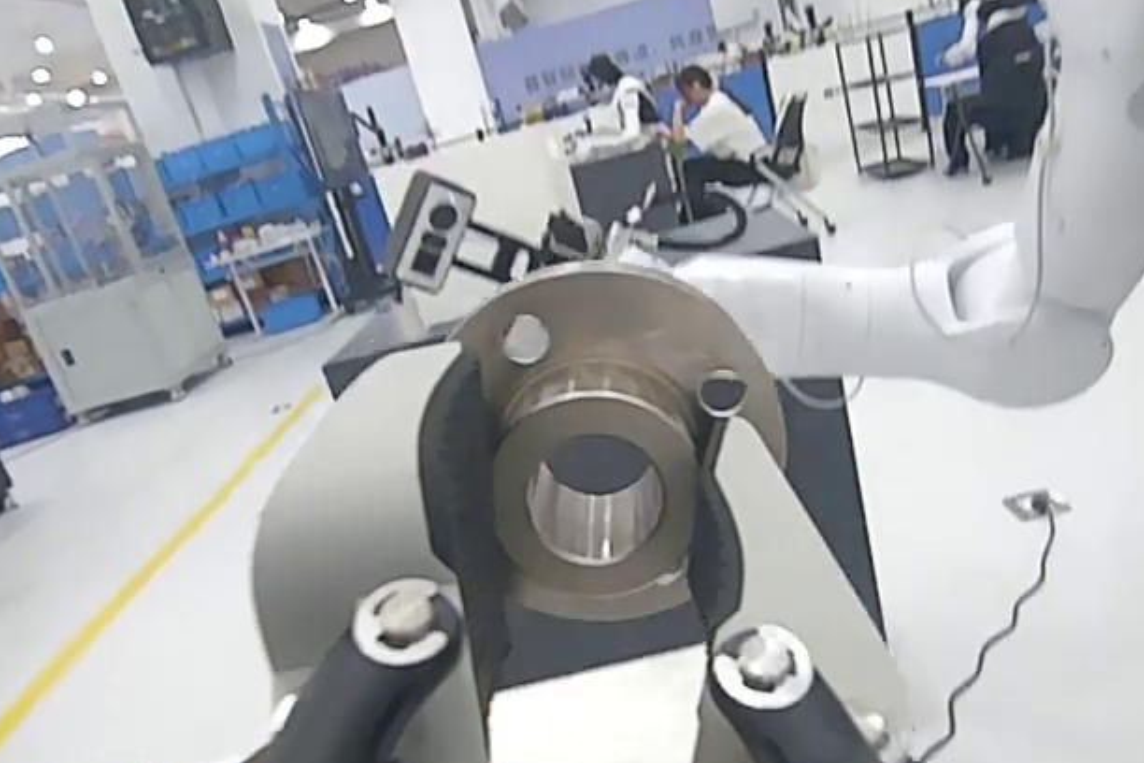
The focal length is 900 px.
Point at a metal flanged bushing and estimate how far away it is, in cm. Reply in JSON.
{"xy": [600, 359], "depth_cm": 13.3}
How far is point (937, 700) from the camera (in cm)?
163.1
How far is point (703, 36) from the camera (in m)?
6.67
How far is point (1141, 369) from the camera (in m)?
2.67
